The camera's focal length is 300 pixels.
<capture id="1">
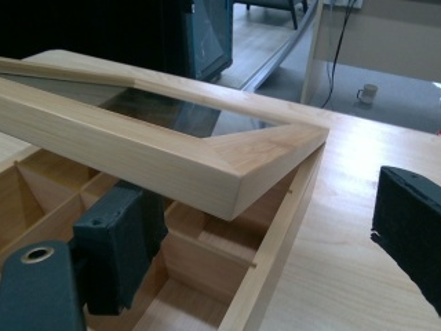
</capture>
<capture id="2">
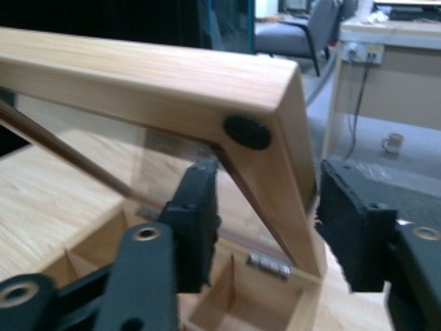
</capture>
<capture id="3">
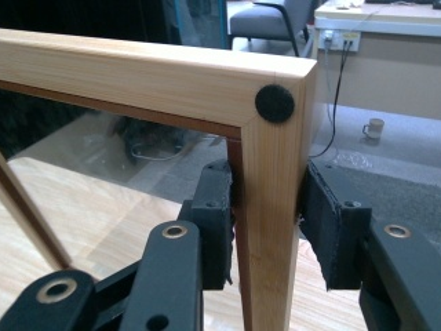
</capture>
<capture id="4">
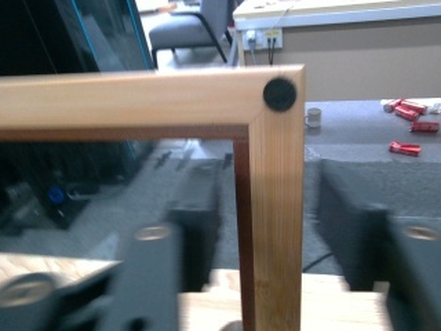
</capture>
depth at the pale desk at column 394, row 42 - 1.20 metres
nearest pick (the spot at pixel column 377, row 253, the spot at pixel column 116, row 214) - The spot at pixel column 377, row 253
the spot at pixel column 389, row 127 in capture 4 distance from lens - 1.73 metres
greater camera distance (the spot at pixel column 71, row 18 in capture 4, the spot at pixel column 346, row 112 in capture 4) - The spot at pixel column 346, row 112 in capture 4
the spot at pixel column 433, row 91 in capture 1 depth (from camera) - 1.98 metres
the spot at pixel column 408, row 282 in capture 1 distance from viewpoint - 0.24 metres
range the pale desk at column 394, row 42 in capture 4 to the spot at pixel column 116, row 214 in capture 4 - 1.49 metres
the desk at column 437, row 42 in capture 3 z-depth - 1.12 metres
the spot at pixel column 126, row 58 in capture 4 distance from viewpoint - 1.74 metres
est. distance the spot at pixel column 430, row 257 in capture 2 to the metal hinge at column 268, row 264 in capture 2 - 0.20 metres
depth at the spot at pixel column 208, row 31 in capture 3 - 1.84 metres
